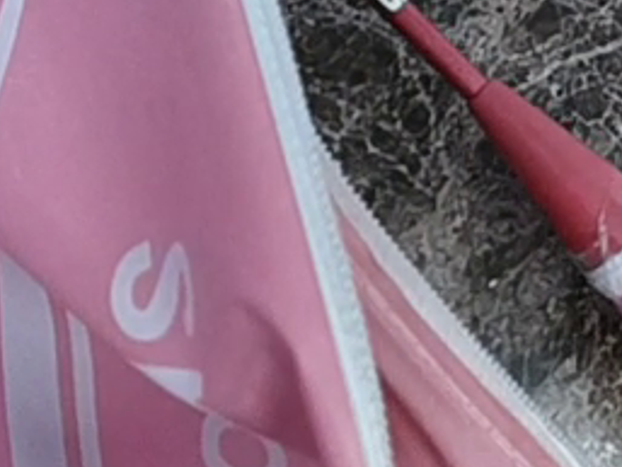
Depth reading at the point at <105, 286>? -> 13.1 cm
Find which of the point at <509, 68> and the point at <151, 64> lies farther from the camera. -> the point at <509, 68>
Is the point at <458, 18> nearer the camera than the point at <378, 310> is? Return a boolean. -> false
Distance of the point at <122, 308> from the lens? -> 13.1 cm
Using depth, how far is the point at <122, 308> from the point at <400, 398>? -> 4.9 cm
